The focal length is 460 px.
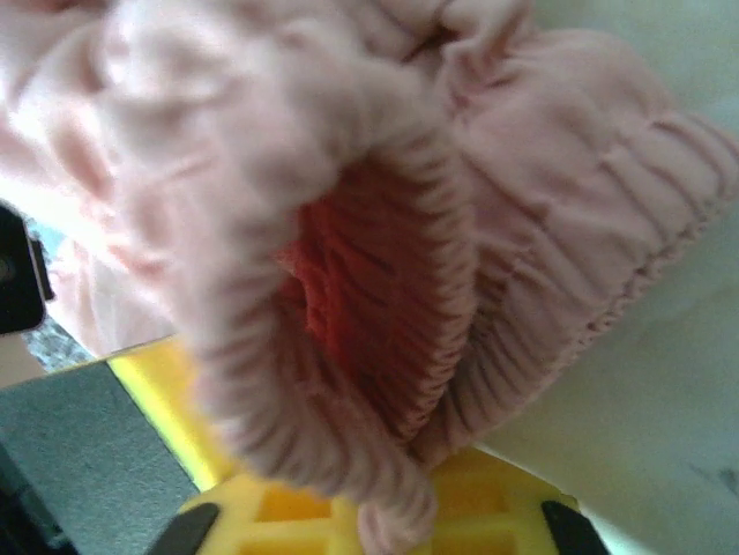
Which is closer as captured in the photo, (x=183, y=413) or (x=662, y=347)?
(x=662, y=347)

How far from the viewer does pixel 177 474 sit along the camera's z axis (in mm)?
87

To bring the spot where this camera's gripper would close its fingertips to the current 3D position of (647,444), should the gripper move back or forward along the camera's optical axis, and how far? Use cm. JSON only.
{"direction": "back", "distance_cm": 2.3}

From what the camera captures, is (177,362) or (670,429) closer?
(670,429)

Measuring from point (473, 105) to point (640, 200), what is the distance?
0.085ft

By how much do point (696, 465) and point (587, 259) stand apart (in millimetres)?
35

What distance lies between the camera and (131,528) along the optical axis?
0.086 m

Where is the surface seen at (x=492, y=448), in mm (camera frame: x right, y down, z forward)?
(26, 35, 96)

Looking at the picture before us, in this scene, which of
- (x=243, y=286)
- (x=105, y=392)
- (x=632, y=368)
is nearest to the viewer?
(x=243, y=286)

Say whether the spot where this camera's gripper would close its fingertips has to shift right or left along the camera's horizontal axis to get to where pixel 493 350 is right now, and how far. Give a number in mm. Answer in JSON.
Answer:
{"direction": "right", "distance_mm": 18}

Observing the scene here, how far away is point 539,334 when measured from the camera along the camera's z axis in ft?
0.210

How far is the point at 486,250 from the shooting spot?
65 millimetres

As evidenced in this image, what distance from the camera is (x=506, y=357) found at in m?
0.067

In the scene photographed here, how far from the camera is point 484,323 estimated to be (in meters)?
0.068

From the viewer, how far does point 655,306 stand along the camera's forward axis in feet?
0.208

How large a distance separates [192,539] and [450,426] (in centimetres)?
3.9

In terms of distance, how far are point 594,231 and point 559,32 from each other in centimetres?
2.8

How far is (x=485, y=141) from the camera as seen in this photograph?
0.063m

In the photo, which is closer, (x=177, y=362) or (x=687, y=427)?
(x=687, y=427)

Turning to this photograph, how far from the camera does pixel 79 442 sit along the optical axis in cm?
8.7

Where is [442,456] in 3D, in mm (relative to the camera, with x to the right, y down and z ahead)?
(12, 28, 72)

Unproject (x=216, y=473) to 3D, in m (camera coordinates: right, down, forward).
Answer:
(-0.029, 0.036, 0.086)

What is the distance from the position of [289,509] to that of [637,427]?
0.055 m

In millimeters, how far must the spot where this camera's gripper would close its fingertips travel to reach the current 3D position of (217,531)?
41

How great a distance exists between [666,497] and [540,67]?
0.221 ft

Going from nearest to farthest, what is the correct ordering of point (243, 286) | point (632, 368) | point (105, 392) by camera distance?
point (243, 286), point (632, 368), point (105, 392)

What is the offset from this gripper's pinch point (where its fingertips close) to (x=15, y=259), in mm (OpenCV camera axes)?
(-113, -43, 49)
